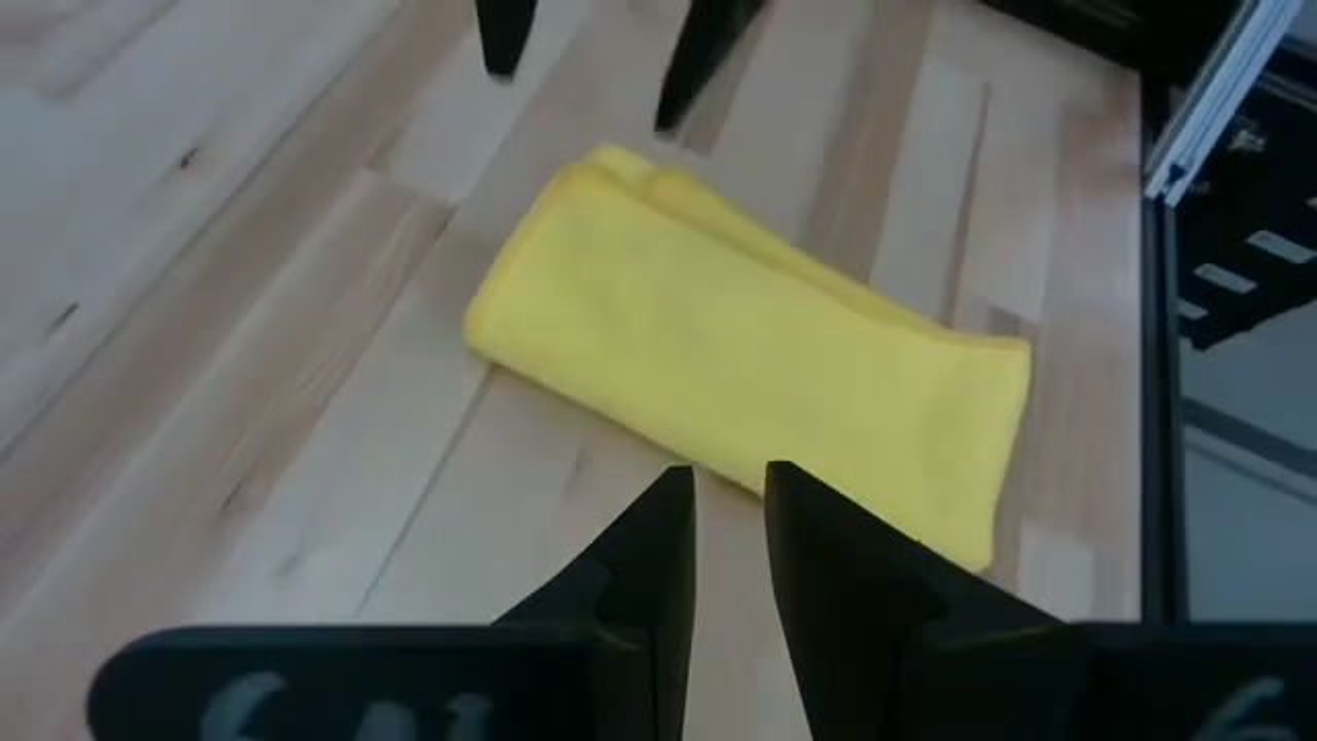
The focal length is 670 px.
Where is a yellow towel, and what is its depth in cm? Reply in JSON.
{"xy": [651, 307], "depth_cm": 25.1}
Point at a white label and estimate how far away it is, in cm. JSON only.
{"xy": [1264, 239], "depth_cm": 47.9}
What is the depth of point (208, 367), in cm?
23.0
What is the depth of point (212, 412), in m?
0.224
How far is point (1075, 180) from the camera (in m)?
0.369
